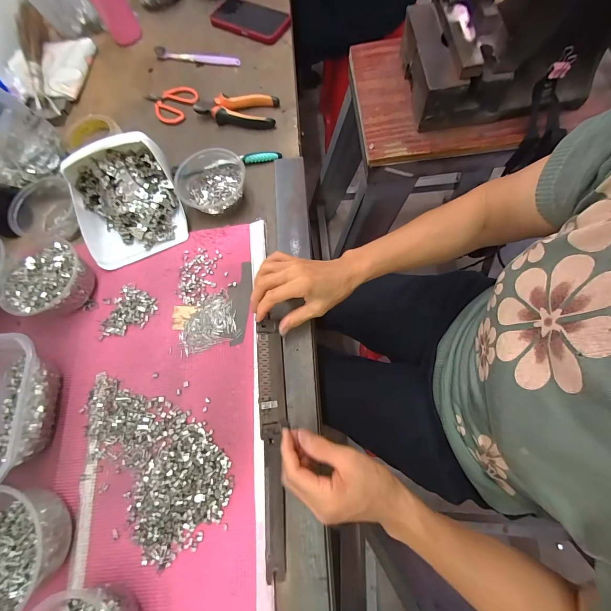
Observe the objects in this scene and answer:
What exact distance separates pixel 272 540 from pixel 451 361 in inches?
13.10

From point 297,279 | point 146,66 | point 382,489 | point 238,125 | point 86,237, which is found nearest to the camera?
point 382,489

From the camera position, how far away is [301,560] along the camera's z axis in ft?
1.114

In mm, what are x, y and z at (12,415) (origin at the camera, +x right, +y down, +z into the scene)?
(-391, 148, 407)

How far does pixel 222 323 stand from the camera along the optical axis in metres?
0.425

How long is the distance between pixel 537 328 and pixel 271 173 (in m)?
0.431

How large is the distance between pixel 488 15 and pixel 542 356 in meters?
0.478

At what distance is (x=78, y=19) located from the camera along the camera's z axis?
65.8 centimetres

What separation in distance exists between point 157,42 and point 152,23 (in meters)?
0.072

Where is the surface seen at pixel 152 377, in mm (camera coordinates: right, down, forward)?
(-206, 97, 411)

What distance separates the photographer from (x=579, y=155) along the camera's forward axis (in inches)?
10.58

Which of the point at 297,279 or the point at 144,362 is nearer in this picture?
the point at 297,279

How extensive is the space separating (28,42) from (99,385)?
2.295 feet

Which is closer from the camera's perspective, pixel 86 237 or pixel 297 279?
pixel 297 279

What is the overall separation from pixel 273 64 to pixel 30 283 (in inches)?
22.54

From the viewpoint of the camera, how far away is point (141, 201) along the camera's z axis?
1.504 feet

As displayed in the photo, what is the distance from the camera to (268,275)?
1.255 feet

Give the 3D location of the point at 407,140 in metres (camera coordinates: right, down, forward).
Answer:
(0.184, -0.296, 0.545)

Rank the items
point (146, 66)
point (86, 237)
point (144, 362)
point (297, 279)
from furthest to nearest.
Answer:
1. point (146, 66)
2. point (86, 237)
3. point (144, 362)
4. point (297, 279)

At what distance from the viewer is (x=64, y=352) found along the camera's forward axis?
438 mm

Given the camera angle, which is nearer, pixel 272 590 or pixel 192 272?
pixel 272 590

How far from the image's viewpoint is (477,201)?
0.378 metres

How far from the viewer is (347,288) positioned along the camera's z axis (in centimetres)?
38.6
